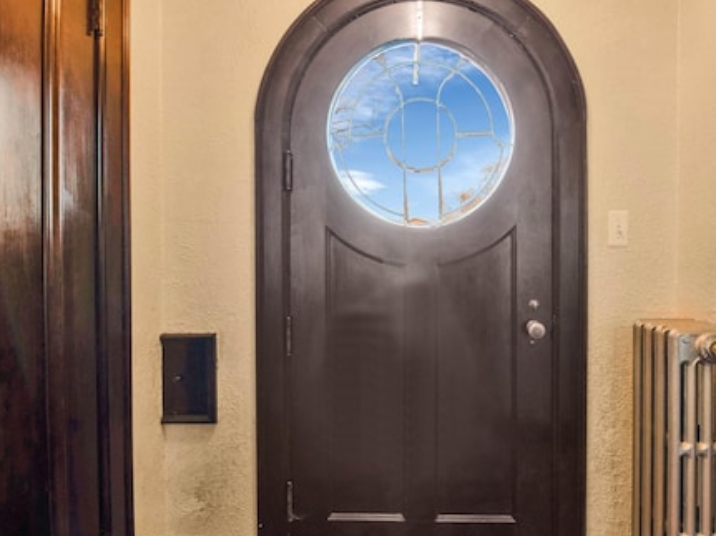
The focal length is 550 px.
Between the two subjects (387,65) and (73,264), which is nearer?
(73,264)

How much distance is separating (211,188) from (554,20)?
1.31m

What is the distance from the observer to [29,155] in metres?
1.39

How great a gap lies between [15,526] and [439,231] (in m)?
1.39

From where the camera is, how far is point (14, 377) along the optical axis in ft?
4.46

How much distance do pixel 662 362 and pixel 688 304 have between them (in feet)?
1.19

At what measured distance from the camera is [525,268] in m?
1.87

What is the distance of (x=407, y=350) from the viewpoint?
1926 mm

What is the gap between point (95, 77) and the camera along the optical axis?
1.64 m

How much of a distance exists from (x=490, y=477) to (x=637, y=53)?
5.07 feet

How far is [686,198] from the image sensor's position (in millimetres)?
1764

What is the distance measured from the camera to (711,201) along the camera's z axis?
162 cm

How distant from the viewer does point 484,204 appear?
1.87 m

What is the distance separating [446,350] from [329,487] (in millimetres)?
633

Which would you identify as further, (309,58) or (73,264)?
(309,58)

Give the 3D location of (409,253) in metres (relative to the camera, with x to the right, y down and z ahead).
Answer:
(0.18, -0.05, 1.91)

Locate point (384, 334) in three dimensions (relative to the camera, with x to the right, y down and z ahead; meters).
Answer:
(0.10, 0.23, 1.93)

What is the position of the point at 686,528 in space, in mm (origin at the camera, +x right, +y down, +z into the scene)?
(898, 712, 1444)

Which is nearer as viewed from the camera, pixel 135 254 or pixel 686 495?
pixel 686 495

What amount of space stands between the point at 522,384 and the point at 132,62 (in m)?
1.65

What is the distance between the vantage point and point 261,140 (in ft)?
6.32
